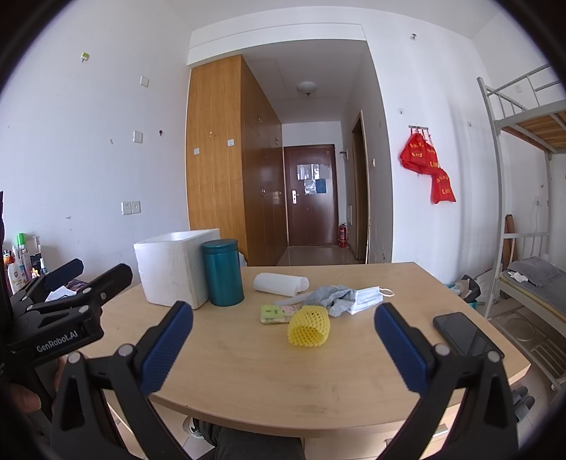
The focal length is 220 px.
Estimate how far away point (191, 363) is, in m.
0.28
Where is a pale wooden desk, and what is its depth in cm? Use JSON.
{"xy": [248, 382], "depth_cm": 24.2}
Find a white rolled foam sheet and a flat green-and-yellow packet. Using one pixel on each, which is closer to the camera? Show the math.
White rolled foam sheet: pixel (281, 283), depth ≈ 52.1 cm
Flat green-and-yellow packet: pixel (274, 313), depth ≈ 40.2 cm
Comparison: 40.2 < 52.1
Closer to the camera: flat green-and-yellow packet
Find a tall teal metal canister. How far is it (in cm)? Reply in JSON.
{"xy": [223, 272], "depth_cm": 46.2}
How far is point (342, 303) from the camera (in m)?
0.40
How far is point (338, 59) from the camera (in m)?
1.71
